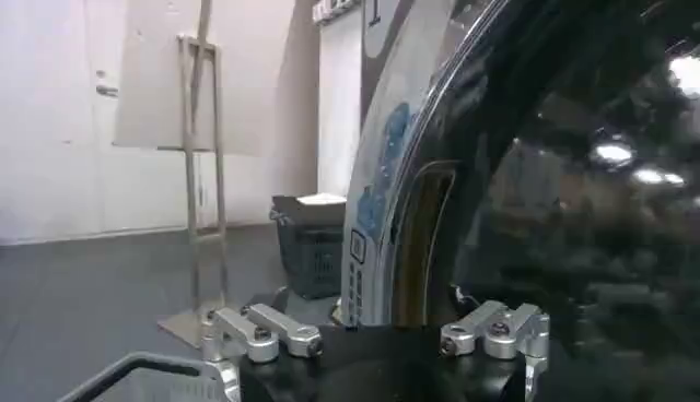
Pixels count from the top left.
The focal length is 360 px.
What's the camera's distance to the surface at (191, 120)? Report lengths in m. 1.35
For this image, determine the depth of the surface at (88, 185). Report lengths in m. 2.75
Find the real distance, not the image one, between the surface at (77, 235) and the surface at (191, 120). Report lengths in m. 2.13
